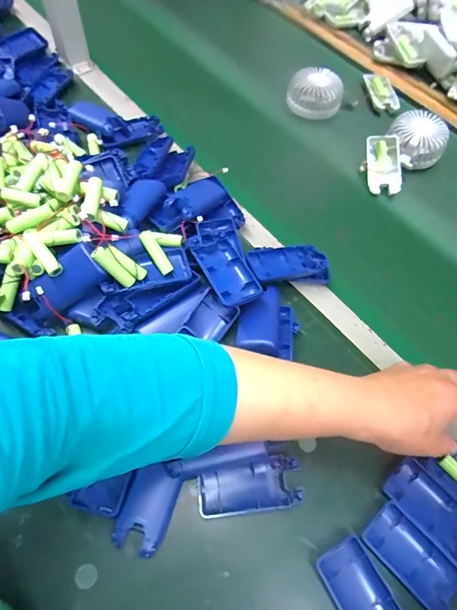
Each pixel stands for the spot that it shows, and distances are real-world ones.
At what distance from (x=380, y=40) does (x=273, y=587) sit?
34.44 inches

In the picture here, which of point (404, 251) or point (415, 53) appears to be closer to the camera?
point (404, 251)

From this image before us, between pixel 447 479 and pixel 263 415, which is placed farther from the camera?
pixel 447 479

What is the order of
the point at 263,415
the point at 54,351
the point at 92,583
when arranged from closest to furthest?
the point at 54,351
the point at 263,415
the point at 92,583

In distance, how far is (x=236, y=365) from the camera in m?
0.28

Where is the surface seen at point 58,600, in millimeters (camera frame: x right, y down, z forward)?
(-136, 237, 318)

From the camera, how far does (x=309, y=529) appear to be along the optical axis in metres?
0.36

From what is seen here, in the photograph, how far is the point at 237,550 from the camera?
0.35 m

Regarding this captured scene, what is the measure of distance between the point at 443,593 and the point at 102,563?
291mm

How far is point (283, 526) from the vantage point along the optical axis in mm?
358

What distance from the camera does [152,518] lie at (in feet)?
1.14

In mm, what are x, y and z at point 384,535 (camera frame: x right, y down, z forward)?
(138, 205, 353)

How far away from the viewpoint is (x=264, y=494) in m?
0.37

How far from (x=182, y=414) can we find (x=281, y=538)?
19.0 cm

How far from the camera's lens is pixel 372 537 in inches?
13.79

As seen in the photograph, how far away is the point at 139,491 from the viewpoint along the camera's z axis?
1.168ft

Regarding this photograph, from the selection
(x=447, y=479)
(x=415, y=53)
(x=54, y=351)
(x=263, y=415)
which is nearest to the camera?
(x=54, y=351)

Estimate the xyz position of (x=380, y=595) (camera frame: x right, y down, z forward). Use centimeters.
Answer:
(12.9, 24.5, 33.6)

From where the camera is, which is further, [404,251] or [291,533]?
[404,251]

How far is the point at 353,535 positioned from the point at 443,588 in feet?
0.28

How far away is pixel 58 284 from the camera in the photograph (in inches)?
16.00

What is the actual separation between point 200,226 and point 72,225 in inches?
5.55
